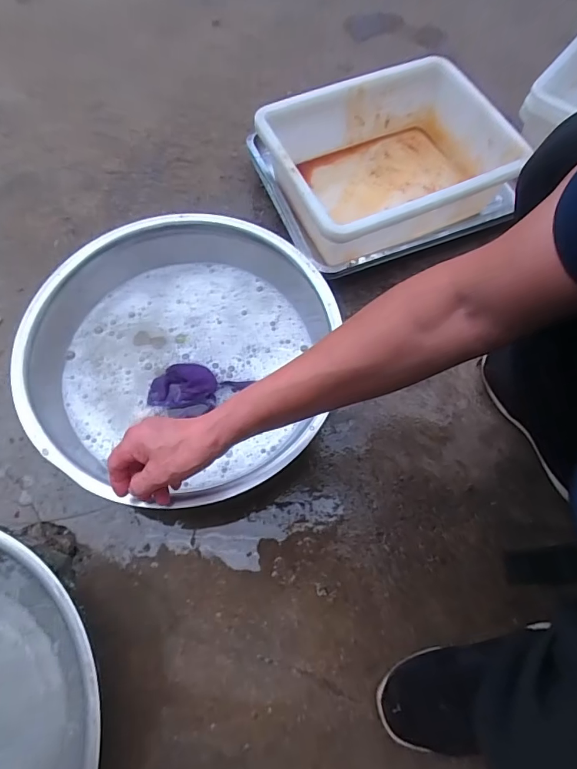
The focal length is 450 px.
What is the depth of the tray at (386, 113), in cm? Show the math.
Edges: (281, 218), (519, 132)
True span ≈ 41.9 cm
Apparent span = √((519 − 281)² + (218 − 132)²) = 253 px
Depth = focal length × true span / apparent span = 450 × 41.9 / 253 = 74.5 cm
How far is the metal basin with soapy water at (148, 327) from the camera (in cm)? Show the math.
Edges: (18, 325), (342, 323)
True span ≈ 44.7 cm
Apparent span = √((342 − 18)² + (325 − 323)²) = 324 px
Depth = focal length × true span / apparent span = 450 × 44.7 / 324 = 62.1 cm
